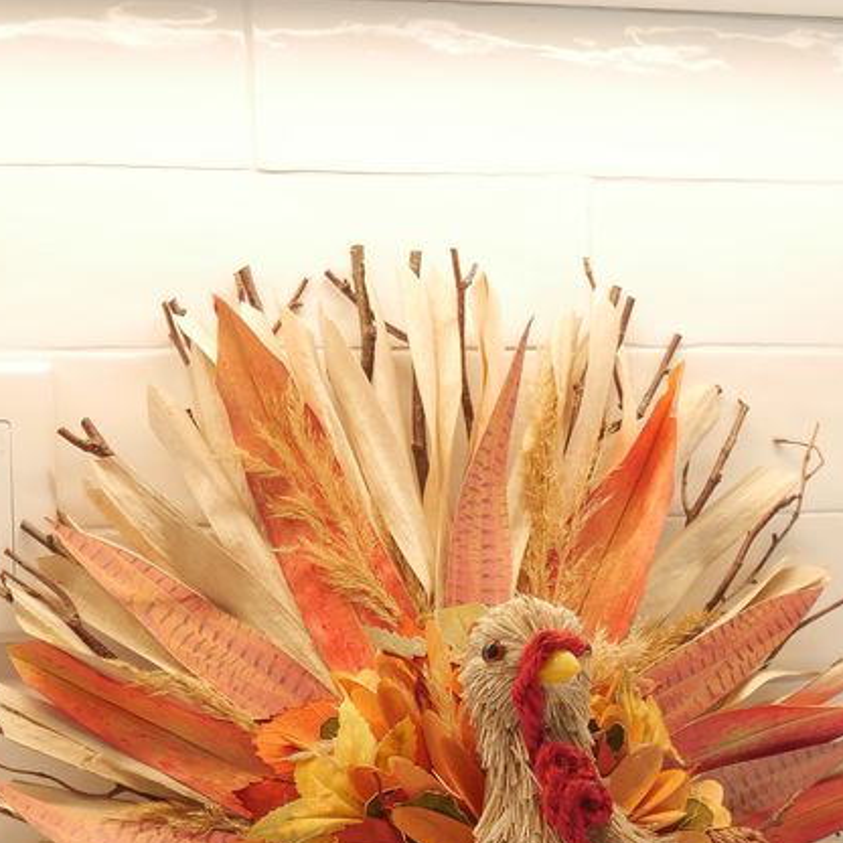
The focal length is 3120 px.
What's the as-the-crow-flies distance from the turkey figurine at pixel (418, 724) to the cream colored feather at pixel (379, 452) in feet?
0.6 ft

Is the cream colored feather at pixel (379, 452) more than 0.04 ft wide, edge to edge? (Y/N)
Y

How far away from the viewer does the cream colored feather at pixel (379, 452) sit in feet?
4.7 ft

